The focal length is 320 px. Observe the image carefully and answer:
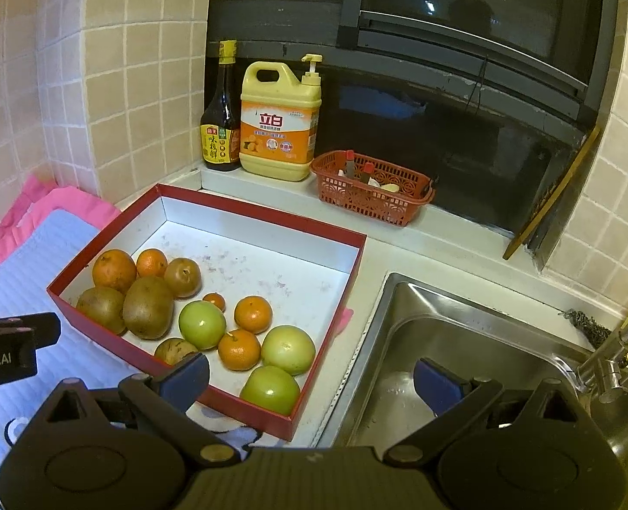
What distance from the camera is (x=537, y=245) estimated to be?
52.0 centimetres

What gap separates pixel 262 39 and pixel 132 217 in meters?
0.403

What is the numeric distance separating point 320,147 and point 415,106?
0.205m

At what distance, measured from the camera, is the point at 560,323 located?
44.9cm

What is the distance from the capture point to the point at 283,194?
0.596 metres

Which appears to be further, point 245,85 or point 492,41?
point 245,85

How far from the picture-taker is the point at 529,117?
0.412m

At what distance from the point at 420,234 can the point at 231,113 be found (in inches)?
16.53

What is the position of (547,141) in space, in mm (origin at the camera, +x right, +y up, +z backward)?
(420, 216, -447)

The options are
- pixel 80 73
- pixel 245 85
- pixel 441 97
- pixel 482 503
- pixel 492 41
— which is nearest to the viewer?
pixel 482 503

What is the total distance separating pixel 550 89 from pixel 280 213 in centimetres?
48.1

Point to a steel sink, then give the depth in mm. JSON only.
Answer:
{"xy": [463, 355], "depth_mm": 410}

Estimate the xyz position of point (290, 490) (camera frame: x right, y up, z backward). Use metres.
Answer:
(-0.004, -0.039, -0.043)

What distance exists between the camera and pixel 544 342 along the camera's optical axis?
41.0cm

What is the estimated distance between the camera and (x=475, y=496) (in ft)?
0.124

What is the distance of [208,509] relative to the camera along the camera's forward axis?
37 mm

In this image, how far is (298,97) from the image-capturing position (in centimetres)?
51.3
